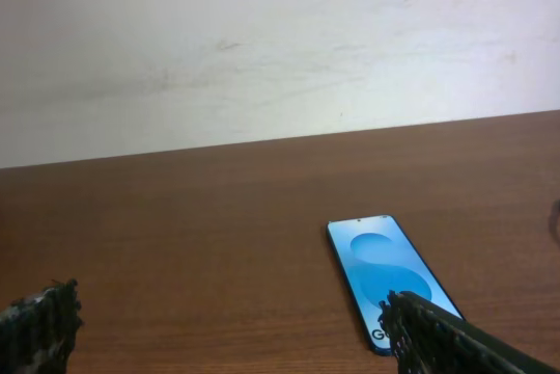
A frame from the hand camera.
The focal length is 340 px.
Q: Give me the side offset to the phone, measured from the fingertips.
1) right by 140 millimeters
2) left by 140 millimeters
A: 1
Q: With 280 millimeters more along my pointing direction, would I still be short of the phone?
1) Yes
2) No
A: 2
